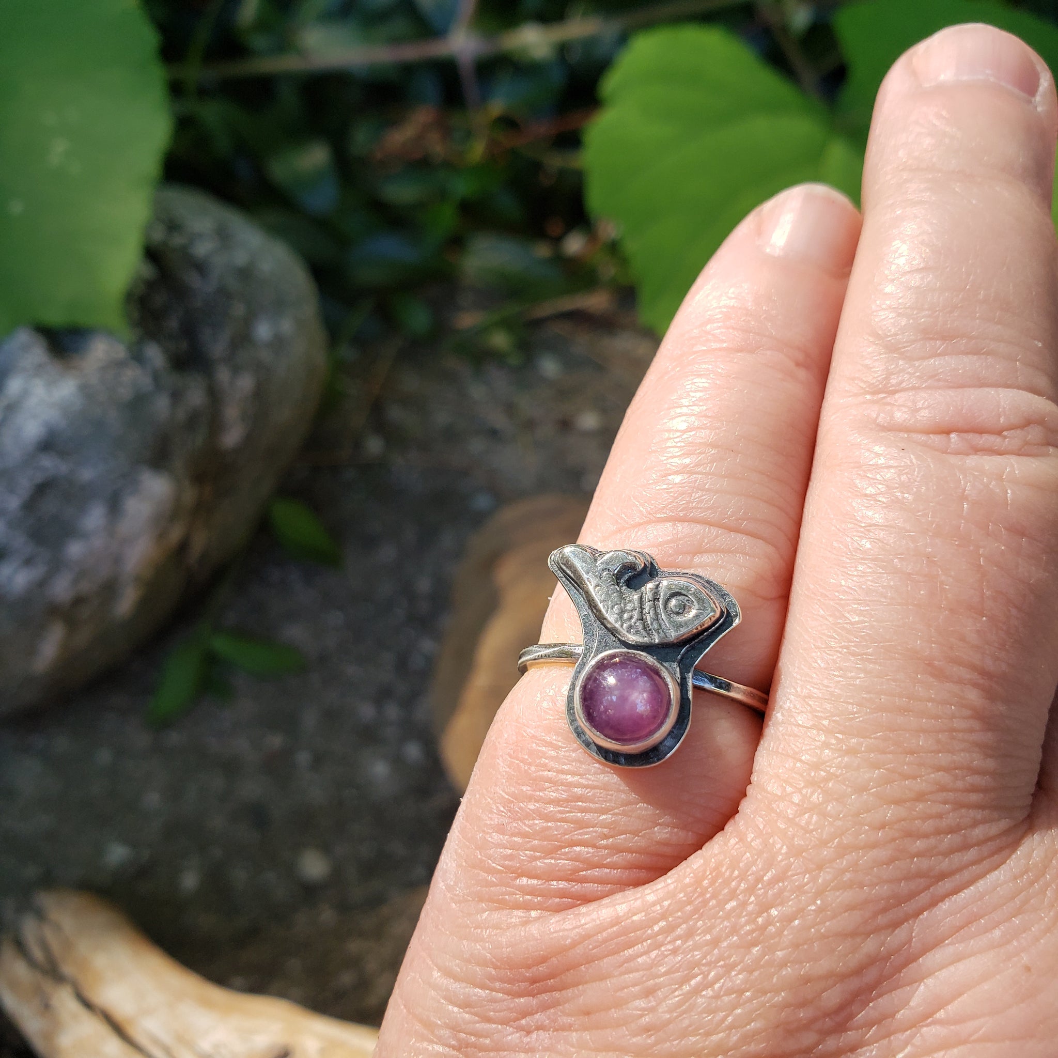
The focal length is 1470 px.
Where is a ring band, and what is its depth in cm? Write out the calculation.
Position in the image: (696, 675)
Edge pixels: (525, 650), (766, 698)
Apparent size = sqrt((766 - 525)^2 + (698 - 650)^2) = 246 px
Actual size: about 1.9 cm
Distance from the camera = focal length * actual size / apparent size = 1470 * 1.9 / 246 = 11.4 cm
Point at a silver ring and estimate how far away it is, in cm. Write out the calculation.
Position in the image: (637, 652)
Edge pixels: (624, 550), (652, 764)
Apparent size = sqrt((652 - 624)^2 + (764 - 550)^2) = 216 px
Actual size: about 1.7 cm
Distance from the camera = focal length * actual size / apparent size = 1470 * 1.7 / 216 = 11.6 cm
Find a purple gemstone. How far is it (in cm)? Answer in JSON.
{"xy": [625, 698], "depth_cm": 11.1}
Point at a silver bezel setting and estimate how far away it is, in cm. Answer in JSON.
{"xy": [642, 742], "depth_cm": 11.1}
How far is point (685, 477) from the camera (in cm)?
12.3
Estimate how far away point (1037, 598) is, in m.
0.115
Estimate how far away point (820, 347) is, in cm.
13.0
